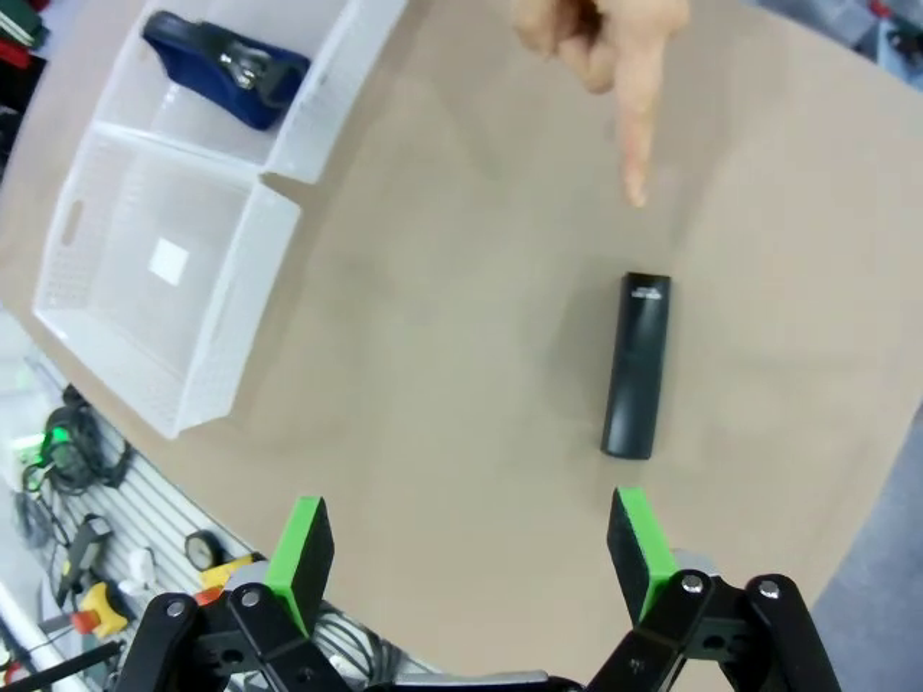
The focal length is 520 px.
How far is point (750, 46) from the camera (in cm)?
30.0
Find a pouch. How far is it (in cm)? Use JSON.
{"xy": [224, 65], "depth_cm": 33.0}
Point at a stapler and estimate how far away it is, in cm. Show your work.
Pixel: (636, 365)
Edge pixels: (625, 459), (649, 274)
Apparent span = √((649 − 625)² + (459 − 274)²) = 187 px
Actual span ≈ 11.2 cm
Depth = focal length × actual span ÷ apparent span = 520 × 11.2 ÷ 187 = 31.1 cm
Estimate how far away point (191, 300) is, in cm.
44.4
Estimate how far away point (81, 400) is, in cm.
66.3
